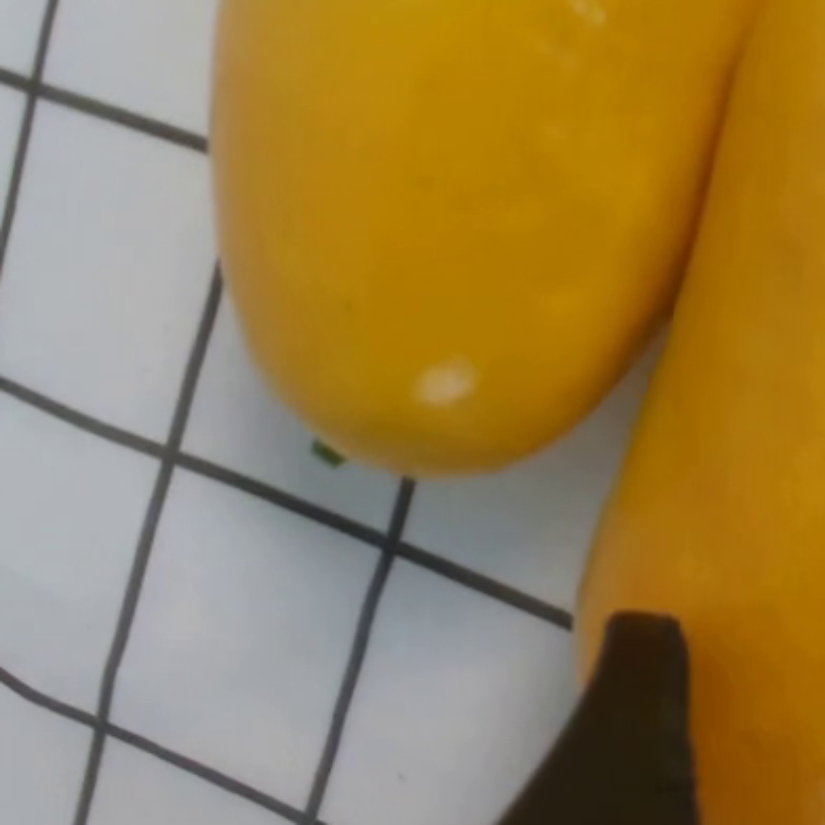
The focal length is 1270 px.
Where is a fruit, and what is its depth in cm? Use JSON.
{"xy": [468, 114], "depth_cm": 12.3}
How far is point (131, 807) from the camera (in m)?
0.21
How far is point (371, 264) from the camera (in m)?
0.13
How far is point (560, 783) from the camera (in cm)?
8.3
